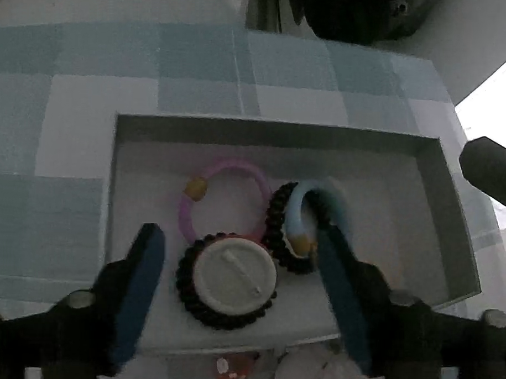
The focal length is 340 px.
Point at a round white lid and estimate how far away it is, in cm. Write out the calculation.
Location: (234, 273)
Opposite edges: (193, 276), (276, 276)
Apparent span = 276 - 193 = 83 px
Actual span ≈ 4.0 cm
Depth = focal length * actual span / apparent span = 340 * 4.0 / 83 = 16.4 cm
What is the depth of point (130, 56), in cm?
23.1
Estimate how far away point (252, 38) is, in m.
0.270
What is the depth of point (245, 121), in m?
0.153
